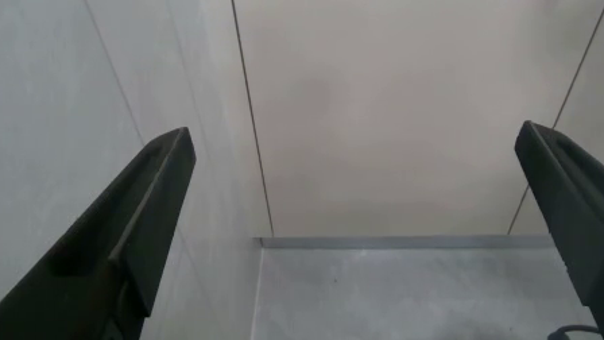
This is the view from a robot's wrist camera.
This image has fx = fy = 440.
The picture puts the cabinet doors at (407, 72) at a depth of 0.516 meters.
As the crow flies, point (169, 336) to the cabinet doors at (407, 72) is 0.380 meters.
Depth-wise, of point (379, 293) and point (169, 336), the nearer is point (169, 336).
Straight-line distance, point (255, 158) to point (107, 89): 0.341 meters.
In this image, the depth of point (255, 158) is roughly 0.625 meters.
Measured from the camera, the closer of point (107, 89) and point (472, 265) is point (107, 89).
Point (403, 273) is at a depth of 0.818 meters.
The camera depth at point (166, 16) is 0.376 meters.
